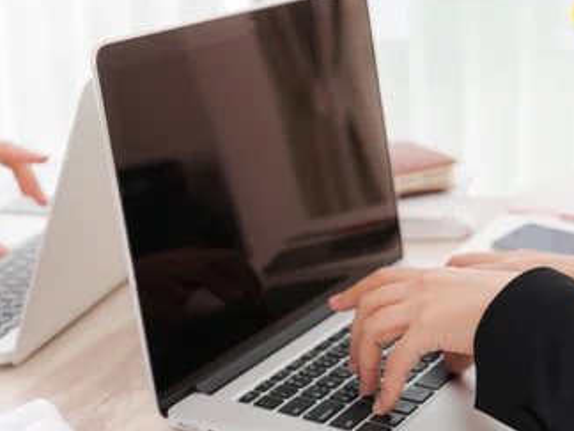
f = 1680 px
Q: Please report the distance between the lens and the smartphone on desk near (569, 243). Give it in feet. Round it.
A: The depth is 5 feet.
